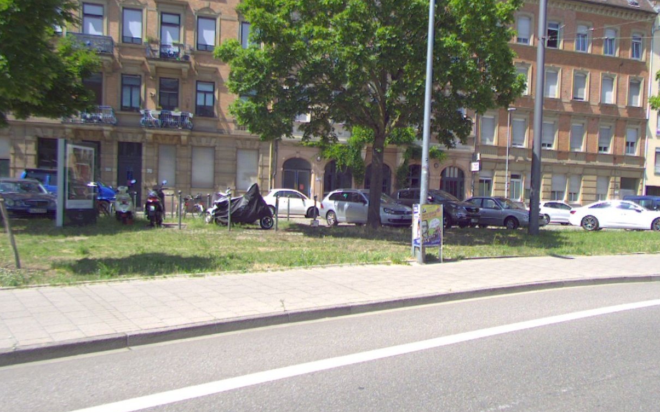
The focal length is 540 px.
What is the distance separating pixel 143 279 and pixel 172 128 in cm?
2256

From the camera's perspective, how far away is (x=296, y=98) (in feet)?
51.6

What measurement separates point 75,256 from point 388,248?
7.27 meters

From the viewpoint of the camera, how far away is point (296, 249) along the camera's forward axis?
42.0ft

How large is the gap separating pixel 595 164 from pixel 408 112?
22.8m

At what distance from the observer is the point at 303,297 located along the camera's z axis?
771cm

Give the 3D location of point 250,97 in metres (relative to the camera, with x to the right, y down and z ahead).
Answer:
(-2.21, -2.91, 15.36)

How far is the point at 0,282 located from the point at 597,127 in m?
38.2

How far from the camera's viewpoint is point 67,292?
24.6 ft

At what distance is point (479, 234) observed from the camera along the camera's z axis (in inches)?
709

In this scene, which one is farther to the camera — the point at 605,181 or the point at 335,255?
the point at 605,181

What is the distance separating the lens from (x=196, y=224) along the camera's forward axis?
17183 millimetres

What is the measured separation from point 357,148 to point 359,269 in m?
22.8

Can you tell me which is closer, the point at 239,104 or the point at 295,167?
the point at 239,104

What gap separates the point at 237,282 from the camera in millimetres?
8553

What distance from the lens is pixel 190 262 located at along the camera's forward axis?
412 inches

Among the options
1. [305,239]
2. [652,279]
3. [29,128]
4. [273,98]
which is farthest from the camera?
[29,128]

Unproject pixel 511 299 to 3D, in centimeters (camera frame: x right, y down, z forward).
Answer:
(297, 146, 876)

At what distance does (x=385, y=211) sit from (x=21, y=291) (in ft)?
45.6

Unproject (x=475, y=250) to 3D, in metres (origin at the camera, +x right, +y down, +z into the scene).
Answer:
(3.83, 1.12, 14.15)

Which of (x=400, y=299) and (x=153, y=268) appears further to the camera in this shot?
(x=153, y=268)

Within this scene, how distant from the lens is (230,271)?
9.47m

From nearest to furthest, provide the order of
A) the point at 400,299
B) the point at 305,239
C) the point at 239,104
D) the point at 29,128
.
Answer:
the point at 400,299 < the point at 305,239 < the point at 239,104 < the point at 29,128
